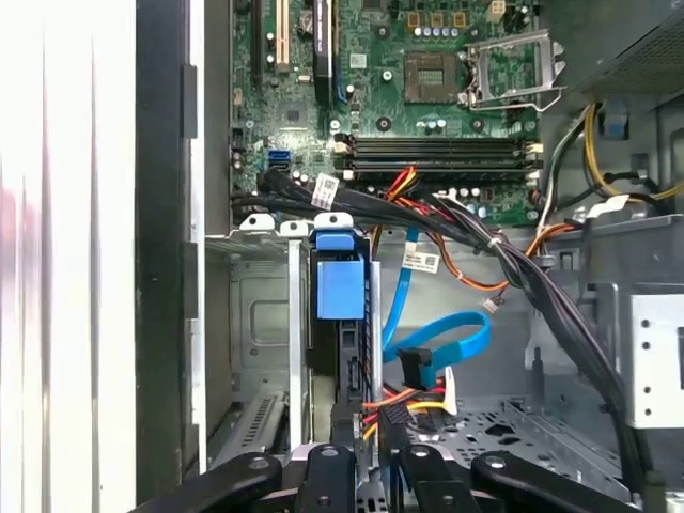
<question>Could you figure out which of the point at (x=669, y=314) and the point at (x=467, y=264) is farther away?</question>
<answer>The point at (x=467, y=264), I'd say.</answer>
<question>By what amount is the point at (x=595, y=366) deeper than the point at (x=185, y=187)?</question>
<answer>Roughly 4.6 cm.</answer>
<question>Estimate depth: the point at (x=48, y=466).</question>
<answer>That's 34.1 cm.</answer>
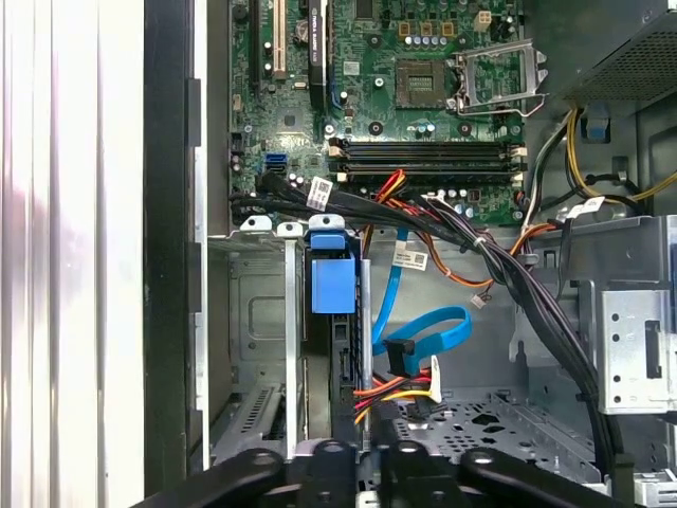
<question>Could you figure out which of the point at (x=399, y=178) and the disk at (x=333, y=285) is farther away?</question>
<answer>The point at (x=399, y=178), I'd say.</answer>
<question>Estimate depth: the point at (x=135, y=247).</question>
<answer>That's 35.9 cm.</answer>
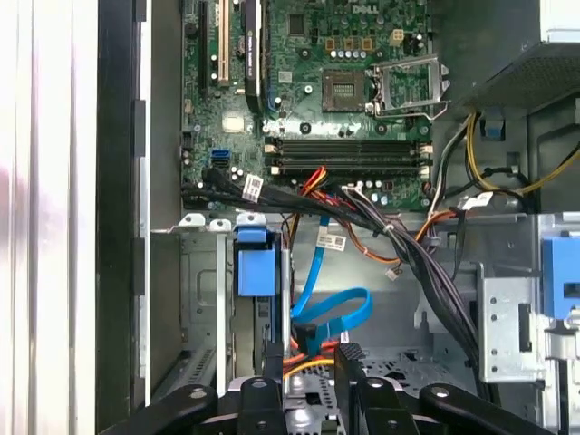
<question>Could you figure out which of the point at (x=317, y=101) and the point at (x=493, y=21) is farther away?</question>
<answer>The point at (x=317, y=101), I'd say.</answer>
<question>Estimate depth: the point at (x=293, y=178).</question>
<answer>That's 34.7 cm.</answer>
